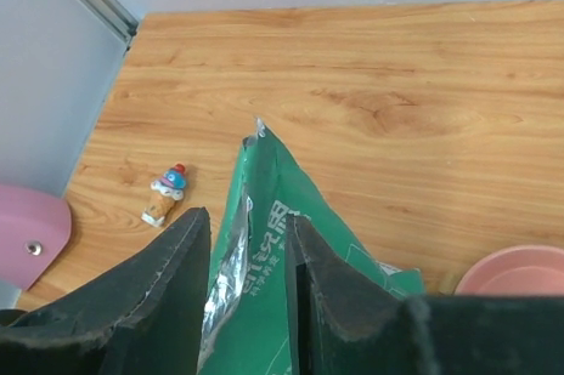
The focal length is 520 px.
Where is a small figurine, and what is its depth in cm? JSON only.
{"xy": [169, 185], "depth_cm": 62.5}
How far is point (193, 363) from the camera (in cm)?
11.9
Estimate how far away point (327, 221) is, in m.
0.198
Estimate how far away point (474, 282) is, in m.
0.431
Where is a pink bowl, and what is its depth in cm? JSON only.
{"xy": [530, 270], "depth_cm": 43.0}
